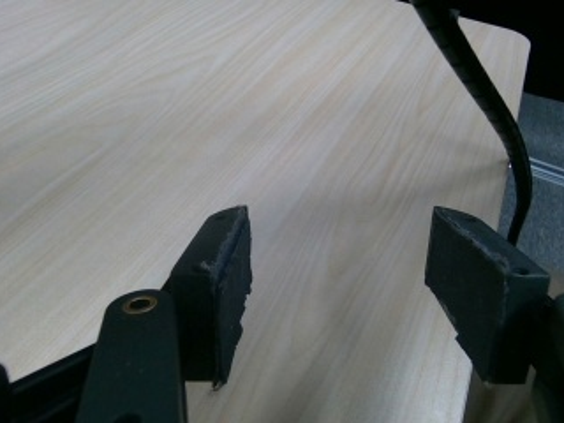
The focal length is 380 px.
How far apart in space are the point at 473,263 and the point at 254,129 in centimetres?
19.4

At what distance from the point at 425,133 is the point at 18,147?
255 millimetres

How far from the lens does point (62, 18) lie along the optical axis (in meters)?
0.342

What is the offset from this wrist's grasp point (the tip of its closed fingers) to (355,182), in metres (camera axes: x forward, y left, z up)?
(0.110, -0.026, 0.023)

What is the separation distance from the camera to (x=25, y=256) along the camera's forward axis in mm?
185

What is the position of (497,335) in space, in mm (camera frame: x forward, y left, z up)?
(70, -41, -24)

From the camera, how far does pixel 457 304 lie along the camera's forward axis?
85mm

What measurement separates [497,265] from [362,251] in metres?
0.120

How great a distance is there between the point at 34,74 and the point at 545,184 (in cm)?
129.4

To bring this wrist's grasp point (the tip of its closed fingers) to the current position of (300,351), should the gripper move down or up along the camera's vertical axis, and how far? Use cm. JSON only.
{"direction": "down", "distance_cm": 5.1}

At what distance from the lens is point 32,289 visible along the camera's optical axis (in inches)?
6.85

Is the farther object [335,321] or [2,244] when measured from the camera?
[2,244]

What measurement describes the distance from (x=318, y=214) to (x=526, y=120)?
145.6cm

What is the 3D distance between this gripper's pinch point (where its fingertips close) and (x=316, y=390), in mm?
72

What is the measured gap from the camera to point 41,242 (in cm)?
19.1

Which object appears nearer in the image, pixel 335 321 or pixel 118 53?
pixel 335 321

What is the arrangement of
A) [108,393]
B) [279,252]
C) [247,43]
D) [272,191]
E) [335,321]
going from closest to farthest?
[108,393]
[335,321]
[279,252]
[272,191]
[247,43]

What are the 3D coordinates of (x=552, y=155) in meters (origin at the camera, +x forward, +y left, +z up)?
(1.203, -0.896, 0.184)

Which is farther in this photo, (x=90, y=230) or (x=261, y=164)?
(x=261, y=164)

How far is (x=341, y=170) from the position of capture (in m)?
0.229

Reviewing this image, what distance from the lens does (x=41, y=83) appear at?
0.277 m

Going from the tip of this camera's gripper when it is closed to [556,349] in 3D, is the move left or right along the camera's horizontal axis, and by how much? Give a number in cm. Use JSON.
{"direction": "right", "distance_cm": 2.9}

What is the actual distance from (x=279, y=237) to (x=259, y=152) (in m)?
0.066

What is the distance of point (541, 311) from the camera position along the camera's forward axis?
0.222 ft

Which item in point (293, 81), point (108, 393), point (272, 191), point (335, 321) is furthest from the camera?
point (293, 81)

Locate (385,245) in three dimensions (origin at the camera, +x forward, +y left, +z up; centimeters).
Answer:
(19.3, -5.3, -1.8)

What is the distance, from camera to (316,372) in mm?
151
